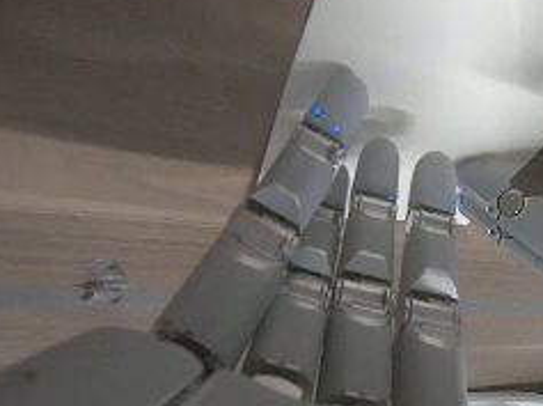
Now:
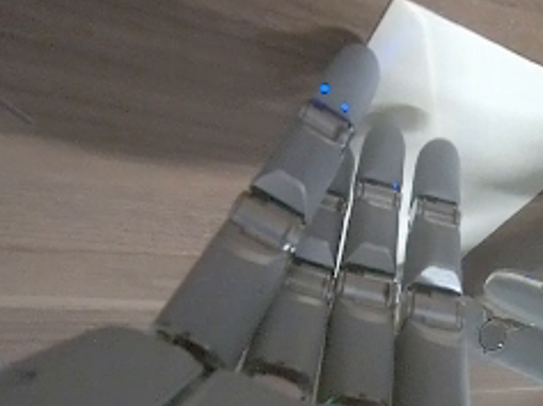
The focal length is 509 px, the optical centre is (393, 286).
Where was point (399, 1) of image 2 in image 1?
out of view
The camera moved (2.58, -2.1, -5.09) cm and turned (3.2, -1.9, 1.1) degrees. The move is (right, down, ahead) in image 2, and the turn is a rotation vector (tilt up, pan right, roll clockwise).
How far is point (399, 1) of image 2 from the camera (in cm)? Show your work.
In image 1: out of view, so can't triangulate
Depth by eye: about 13.9 cm
